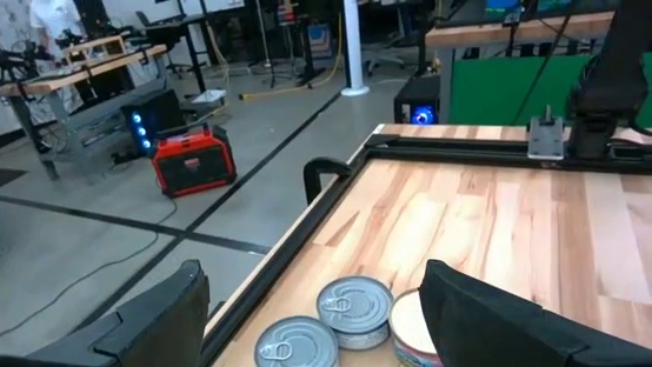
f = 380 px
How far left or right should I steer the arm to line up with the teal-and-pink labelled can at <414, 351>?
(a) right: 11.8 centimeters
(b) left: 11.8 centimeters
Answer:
(a)
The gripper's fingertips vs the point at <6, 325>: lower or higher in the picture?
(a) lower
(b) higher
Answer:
(b)
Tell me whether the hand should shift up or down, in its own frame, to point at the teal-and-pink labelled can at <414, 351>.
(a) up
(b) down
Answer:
(b)
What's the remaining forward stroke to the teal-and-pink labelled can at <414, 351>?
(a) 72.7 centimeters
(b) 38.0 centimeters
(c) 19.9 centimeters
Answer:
(c)
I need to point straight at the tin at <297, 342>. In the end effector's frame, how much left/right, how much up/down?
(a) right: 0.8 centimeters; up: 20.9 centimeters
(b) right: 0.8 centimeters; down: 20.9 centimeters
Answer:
(b)
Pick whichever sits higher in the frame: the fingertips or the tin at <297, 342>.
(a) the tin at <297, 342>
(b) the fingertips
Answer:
(b)
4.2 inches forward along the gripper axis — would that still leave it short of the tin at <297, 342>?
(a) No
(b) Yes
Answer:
(b)
